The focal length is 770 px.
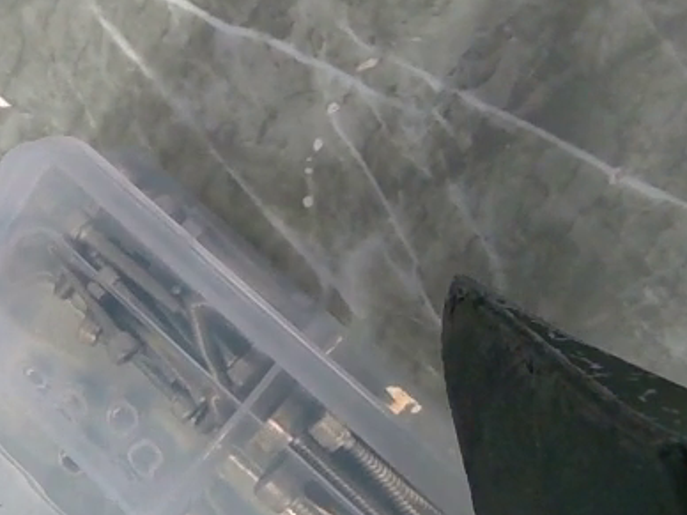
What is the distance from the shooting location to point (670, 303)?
0.537 ft

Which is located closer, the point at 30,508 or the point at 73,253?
the point at 73,253

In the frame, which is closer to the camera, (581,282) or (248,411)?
(581,282)

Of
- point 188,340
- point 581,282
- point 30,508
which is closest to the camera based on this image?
point 581,282

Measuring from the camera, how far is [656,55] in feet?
0.51

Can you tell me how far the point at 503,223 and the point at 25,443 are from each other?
0.14m

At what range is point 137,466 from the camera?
0.653 feet

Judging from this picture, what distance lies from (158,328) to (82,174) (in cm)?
4.3

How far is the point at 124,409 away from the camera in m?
0.20

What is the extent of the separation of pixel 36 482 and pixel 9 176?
3.37 inches

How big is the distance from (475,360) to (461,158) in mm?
52

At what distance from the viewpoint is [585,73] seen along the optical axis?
15.8 centimetres

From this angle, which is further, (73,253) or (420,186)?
(73,253)

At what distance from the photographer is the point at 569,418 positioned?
0.316 feet

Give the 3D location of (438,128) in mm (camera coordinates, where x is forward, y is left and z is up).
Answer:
(167, -20, 28)

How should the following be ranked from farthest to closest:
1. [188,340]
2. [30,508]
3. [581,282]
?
1. [30,508]
2. [188,340]
3. [581,282]

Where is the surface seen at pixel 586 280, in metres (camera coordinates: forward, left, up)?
(0.166, -0.050, -0.004)

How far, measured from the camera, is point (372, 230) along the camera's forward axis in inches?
6.85

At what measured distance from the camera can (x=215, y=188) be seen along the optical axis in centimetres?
18.0

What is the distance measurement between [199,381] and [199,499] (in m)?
0.03

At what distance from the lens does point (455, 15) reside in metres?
0.16

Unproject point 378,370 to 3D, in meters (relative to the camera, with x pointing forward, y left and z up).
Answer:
(0.180, -0.007, -0.026)

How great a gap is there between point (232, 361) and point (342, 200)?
4.8 cm
